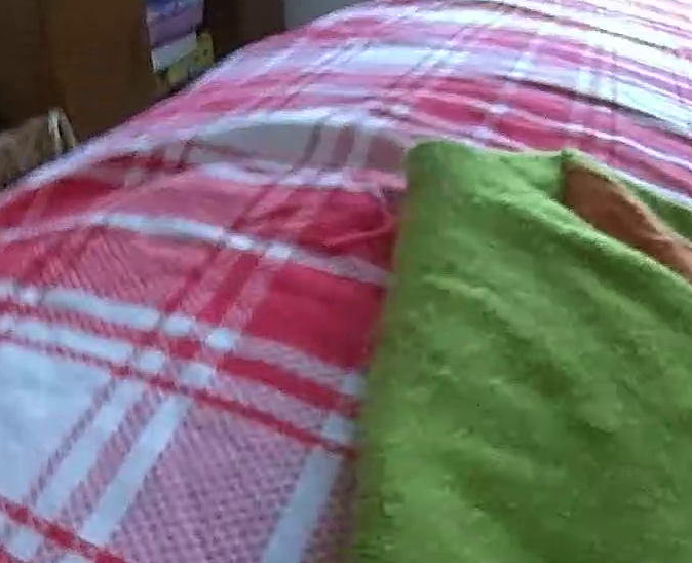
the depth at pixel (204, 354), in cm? That's 15.5 cm.
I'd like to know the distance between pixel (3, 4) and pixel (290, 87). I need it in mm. Straight line: 1284 mm.
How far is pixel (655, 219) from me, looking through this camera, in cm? 19.6 cm, roughly.
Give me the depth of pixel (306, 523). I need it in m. 0.118 m.
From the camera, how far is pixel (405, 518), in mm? Roughly 94 mm from the viewpoint.
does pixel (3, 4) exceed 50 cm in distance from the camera Yes
